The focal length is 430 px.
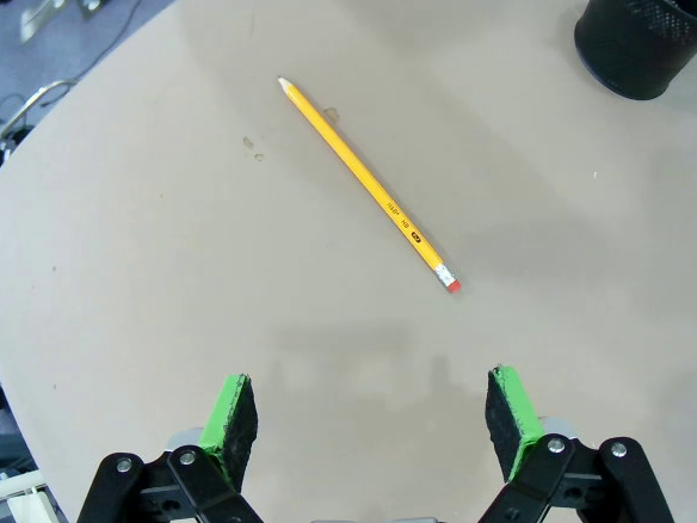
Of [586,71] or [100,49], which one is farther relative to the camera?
[100,49]

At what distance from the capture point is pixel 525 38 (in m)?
0.253

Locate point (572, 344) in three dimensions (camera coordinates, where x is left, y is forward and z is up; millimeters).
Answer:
(-130, 225, -48)

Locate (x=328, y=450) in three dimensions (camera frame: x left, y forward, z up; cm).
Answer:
(1.2, 24.0, -11.2)

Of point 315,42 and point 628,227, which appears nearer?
point 628,227

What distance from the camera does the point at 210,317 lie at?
26.2cm

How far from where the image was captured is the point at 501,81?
0.825ft

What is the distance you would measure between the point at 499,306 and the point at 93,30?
74.83 inches

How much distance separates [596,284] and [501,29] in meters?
0.181

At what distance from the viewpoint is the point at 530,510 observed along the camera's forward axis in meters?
0.071

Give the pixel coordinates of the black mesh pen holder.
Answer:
(648, 37)

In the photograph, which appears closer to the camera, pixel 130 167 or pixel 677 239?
pixel 677 239

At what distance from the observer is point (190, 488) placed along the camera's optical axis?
0.083 metres

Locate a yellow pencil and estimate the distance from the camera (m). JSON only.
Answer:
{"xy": [370, 186], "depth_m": 0.251}

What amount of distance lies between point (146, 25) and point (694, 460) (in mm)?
535

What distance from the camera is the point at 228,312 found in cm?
26.1

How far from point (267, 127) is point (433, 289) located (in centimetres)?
14.9

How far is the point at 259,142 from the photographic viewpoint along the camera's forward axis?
27.2 cm

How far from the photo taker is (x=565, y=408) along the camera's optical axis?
22.1 cm

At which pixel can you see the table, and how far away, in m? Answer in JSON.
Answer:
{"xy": [141, 283], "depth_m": 0.273}
